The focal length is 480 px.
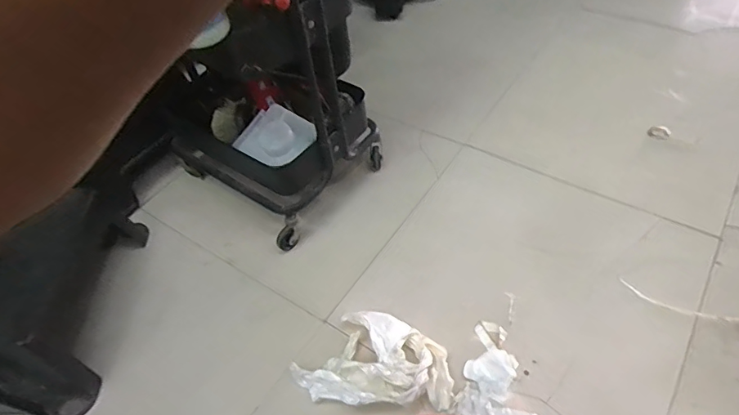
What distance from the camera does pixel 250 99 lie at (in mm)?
1216

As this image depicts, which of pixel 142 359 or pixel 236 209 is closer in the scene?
pixel 142 359

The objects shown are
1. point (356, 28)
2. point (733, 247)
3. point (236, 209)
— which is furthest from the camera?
point (356, 28)

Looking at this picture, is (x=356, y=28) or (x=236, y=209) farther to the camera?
(x=356, y=28)

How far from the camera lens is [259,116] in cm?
109.4

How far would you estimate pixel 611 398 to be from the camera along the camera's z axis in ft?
2.766

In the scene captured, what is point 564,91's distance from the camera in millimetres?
1381

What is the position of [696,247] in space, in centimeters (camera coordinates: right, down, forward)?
(69.1, 8.6, 100.9)

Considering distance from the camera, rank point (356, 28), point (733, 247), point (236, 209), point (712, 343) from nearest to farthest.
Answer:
1. point (712, 343)
2. point (733, 247)
3. point (236, 209)
4. point (356, 28)

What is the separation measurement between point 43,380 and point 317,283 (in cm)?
55.1

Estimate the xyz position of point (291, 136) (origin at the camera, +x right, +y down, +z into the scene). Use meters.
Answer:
(-0.171, -0.157, 1.064)

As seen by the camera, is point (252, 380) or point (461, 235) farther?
point (461, 235)

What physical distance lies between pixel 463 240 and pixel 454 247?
3.0 centimetres

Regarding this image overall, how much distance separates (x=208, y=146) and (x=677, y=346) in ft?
4.208

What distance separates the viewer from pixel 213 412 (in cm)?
89.1

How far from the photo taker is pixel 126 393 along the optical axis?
94.0cm

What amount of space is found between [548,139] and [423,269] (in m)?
0.620

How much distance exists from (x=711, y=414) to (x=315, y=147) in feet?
2.853

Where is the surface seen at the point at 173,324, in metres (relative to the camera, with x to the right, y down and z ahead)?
(-0.410, 0.246, 1.019)

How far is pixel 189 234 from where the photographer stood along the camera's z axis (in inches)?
47.32

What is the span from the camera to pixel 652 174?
1247mm

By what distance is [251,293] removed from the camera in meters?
1.012

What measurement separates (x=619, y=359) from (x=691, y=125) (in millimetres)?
689
